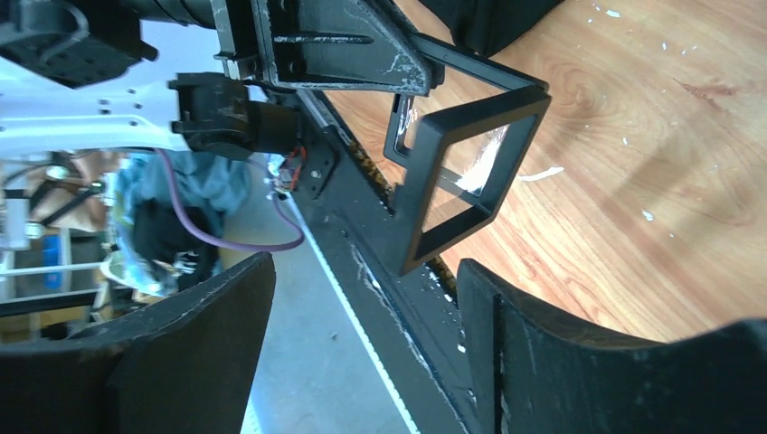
left or right from the jaws to the garment at pixel (x=486, y=23)	right
jaw tips to the garment at pixel (x=486, y=23) forward along the gripper's axis (cm)	19.1
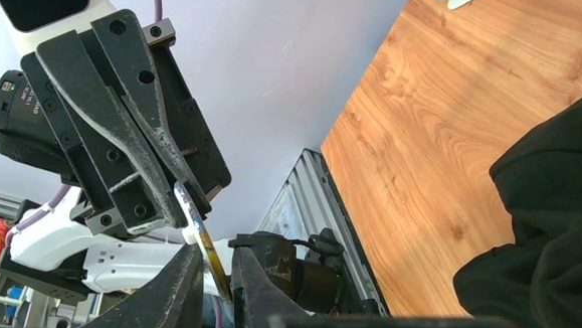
left or right from the jaws to the garment at pixel (x=573, y=282)	right
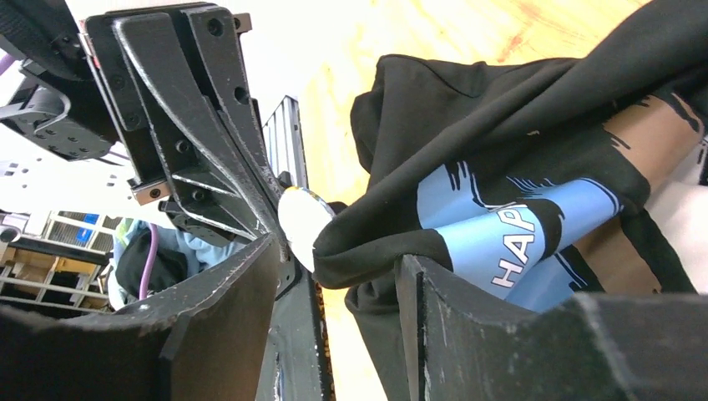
left or right from the jaws to the garment at pixel (x=552, y=139)	right
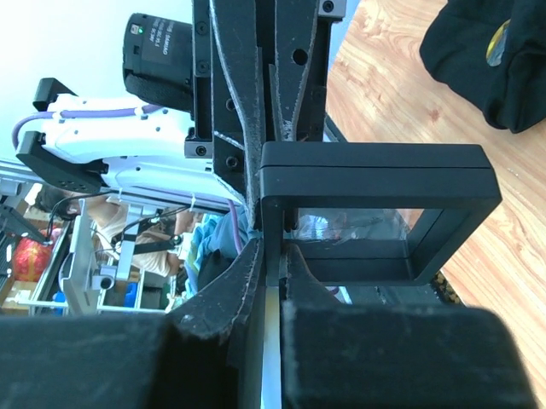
left or right from the jaws to the garment at pixel (x=513, y=51)	right
